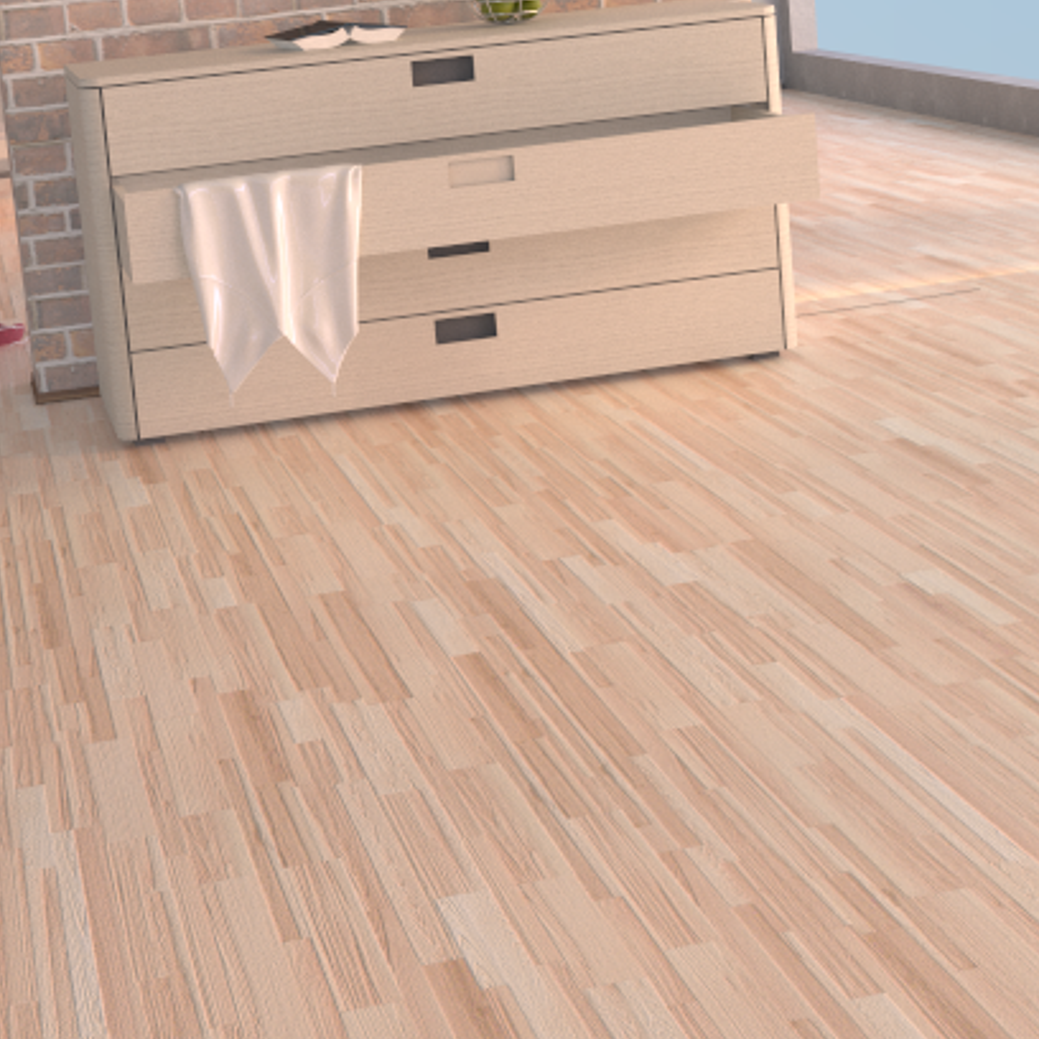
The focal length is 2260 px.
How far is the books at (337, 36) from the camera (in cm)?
384.9
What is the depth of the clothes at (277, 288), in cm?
349.9
